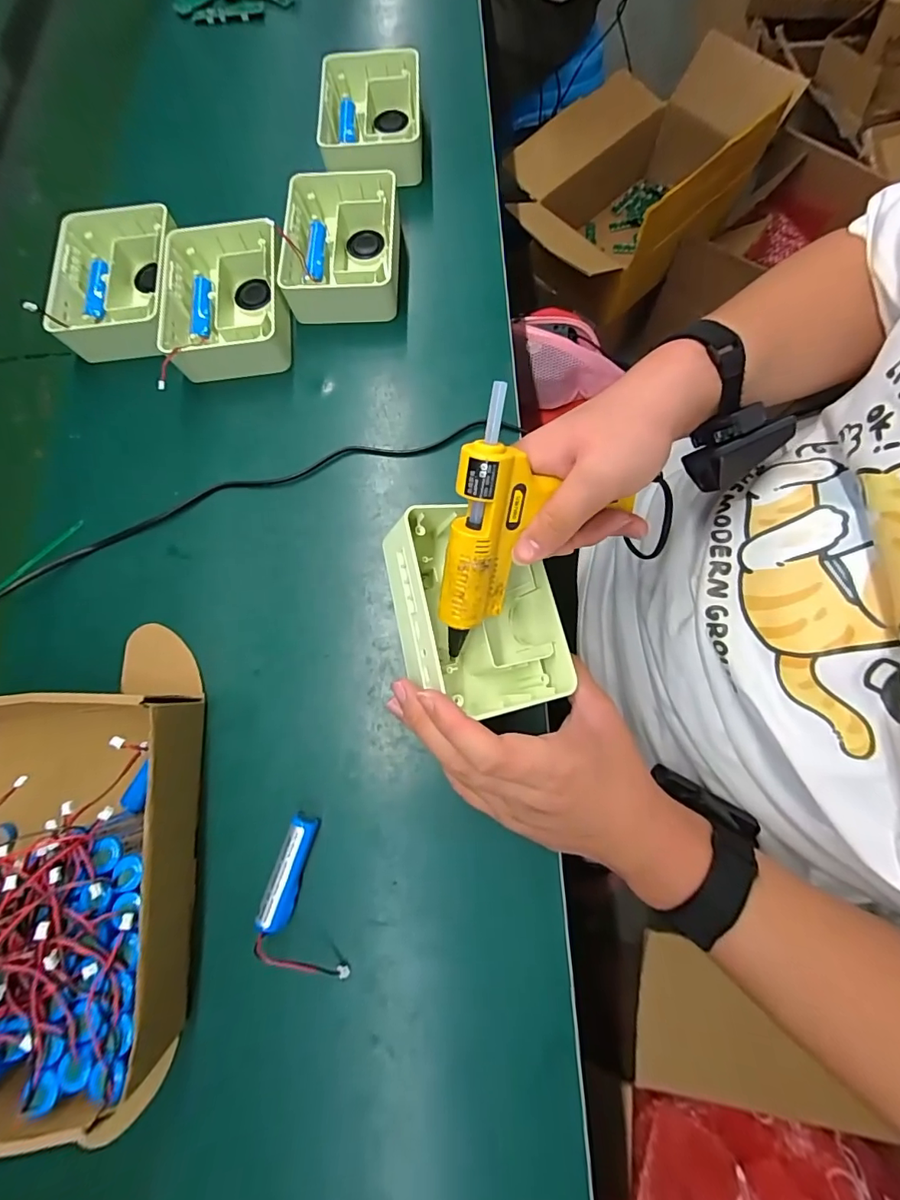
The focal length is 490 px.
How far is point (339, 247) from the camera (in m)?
0.447
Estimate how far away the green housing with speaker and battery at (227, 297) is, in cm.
46.8
